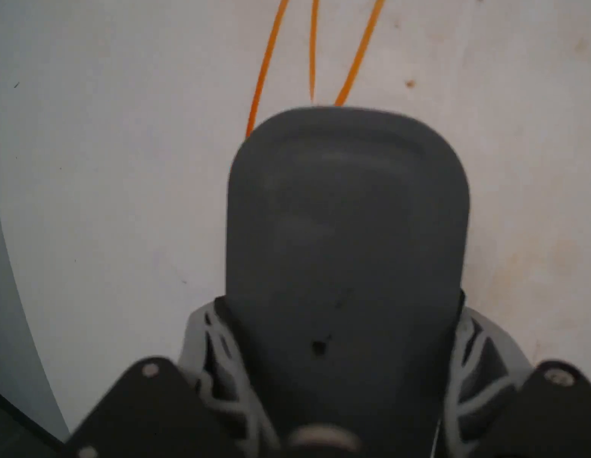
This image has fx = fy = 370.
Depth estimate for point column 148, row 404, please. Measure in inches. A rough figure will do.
3 inches

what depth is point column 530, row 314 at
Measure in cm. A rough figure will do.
11 centimetres

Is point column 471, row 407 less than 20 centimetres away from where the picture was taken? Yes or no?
yes

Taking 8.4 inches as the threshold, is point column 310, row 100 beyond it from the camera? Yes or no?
no

